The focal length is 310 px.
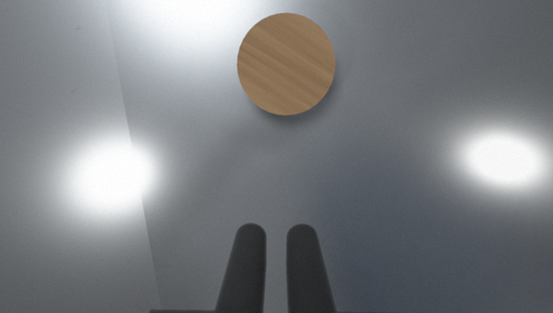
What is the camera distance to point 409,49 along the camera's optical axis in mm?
207

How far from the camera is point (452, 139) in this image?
222 millimetres

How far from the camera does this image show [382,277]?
0.797 feet

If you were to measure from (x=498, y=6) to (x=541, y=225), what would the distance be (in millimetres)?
165

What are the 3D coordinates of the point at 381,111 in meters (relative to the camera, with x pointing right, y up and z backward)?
(0.072, 0.031, -0.215)

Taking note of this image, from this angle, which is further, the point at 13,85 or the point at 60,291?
the point at 60,291

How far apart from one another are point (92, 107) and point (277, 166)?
0.426 feet

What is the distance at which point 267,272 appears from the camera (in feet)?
0.781

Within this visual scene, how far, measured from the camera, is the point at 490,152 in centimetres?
22.5

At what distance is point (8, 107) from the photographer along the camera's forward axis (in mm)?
206

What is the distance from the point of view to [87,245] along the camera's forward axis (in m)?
0.228

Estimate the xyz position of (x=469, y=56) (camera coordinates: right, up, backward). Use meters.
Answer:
(0.130, 0.067, -0.210)

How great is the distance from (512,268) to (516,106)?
0.418 feet

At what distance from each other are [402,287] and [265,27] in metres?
0.216

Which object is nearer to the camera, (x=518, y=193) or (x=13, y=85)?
(x=13, y=85)

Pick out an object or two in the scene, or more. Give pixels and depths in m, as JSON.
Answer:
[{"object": "cylinder", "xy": [285, 64], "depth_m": 0.186}]

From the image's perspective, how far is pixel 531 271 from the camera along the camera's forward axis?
0.247m
